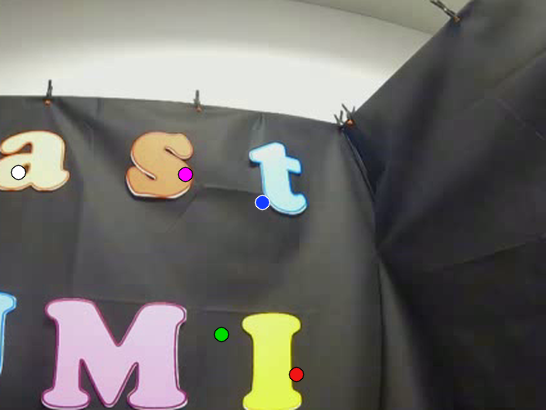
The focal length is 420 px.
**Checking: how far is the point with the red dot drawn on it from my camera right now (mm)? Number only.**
1023

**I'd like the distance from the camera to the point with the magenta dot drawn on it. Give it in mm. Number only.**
1263

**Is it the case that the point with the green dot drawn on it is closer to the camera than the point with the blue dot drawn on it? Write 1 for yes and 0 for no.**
1

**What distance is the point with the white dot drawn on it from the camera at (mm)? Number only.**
1075

